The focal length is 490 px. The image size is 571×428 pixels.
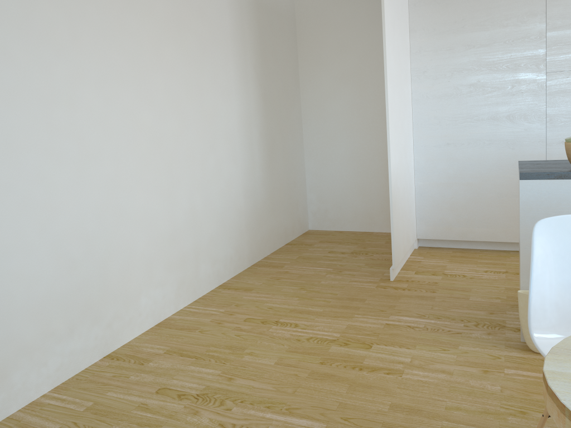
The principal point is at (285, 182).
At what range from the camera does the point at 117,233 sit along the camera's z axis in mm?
3022

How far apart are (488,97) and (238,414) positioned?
3.36 metres

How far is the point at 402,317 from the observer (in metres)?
3.18

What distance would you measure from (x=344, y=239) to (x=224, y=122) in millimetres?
1952

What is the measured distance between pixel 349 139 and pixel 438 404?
359cm

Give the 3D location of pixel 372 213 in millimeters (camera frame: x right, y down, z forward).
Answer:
(972, 344, 5494)

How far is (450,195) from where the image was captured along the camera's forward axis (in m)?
4.54

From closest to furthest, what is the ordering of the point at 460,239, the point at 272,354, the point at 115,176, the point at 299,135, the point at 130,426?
the point at 130,426
the point at 272,354
the point at 115,176
the point at 460,239
the point at 299,135

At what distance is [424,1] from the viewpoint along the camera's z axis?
14.4 ft

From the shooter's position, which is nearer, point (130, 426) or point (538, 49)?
point (130, 426)

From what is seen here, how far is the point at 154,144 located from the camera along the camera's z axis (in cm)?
334

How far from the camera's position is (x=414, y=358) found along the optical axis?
2642 millimetres

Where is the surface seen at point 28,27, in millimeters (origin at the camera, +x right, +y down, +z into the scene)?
(-1289, -781, 2473)

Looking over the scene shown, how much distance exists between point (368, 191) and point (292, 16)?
2.11 metres

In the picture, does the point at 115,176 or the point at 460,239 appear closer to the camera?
the point at 115,176

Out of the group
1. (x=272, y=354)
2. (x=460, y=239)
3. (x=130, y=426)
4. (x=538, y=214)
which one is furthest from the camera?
(x=460, y=239)

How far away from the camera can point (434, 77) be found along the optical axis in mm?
4444

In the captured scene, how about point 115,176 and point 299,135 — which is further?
point 299,135

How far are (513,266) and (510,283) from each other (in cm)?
44

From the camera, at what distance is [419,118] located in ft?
14.9

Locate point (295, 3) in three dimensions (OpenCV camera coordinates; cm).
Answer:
(12, -201, 551)

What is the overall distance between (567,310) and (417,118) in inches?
118

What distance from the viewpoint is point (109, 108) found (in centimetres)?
297
